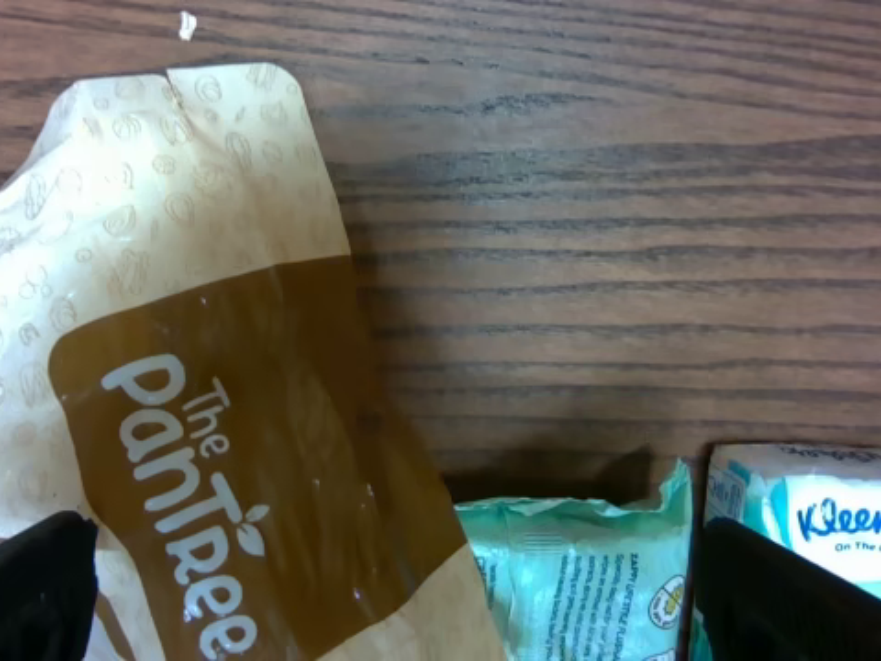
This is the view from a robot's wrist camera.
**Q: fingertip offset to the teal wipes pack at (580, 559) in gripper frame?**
Right 0.037 m / down 0.028 m / forward 0.025 m

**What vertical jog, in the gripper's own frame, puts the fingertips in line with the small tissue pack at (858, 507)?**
Down 0.023 m

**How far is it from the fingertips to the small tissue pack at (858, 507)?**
0.112 m

